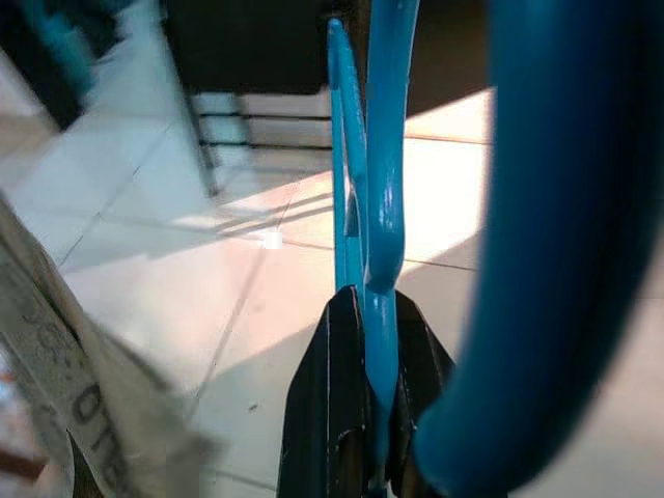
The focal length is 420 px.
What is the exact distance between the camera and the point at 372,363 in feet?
0.229

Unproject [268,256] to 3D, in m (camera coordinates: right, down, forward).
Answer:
(-0.143, 0.034, 0.968)

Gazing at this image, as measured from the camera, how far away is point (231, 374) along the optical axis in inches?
32.37

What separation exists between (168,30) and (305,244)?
52.6 centimetres

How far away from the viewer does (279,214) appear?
1.061 m

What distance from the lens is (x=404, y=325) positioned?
77 mm

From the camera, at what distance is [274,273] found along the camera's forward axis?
3.070ft

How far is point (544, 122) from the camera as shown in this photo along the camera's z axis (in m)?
0.051

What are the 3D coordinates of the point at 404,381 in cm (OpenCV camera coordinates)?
(1.2, 2.3, 6.8)

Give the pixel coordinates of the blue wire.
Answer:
[378,249]

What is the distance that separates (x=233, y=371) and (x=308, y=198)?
470 mm

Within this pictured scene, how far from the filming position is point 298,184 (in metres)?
1.130

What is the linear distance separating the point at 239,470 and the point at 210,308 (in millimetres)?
327

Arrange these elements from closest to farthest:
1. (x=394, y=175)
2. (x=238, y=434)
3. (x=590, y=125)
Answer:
(x=590, y=125)
(x=394, y=175)
(x=238, y=434)

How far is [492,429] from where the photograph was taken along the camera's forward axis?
2.24 inches

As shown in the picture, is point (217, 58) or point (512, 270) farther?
point (217, 58)

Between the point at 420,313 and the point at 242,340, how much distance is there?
820 millimetres

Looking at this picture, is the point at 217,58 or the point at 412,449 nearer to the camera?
the point at 412,449
